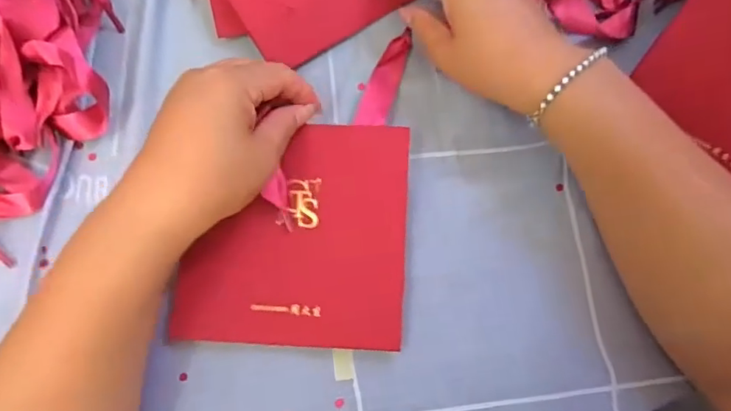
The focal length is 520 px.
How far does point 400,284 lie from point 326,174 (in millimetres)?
84

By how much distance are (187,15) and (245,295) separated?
0.706 ft

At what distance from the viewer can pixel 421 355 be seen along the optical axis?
32.6 cm

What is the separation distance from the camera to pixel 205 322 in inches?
12.47

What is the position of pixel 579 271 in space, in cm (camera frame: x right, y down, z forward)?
(14.1, 4.3, 34.1)

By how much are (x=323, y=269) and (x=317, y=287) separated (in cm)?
1.2

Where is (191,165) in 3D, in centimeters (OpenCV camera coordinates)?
(-8.8, -2.0, 26.3)

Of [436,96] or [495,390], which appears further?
[436,96]

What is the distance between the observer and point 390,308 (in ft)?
1.04

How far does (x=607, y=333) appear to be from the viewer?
0.33 m

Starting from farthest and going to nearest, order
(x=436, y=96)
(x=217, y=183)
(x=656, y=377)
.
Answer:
(x=436, y=96)
(x=656, y=377)
(x=217, y=183)

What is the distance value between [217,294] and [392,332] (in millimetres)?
110

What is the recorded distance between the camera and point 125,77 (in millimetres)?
366

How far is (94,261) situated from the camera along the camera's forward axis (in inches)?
9.89

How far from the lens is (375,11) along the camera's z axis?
37.3 centimetres

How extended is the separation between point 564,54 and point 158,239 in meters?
0.26

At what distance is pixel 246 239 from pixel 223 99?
92 mm

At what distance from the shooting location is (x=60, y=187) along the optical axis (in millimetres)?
340

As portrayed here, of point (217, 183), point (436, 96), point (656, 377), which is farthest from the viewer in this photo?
point (436, 96)

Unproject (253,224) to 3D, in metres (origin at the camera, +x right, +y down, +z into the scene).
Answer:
(-0.069, 0.012, 0.322)

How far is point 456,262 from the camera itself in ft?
1.13

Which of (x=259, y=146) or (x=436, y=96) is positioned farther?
(x=436, y=96)
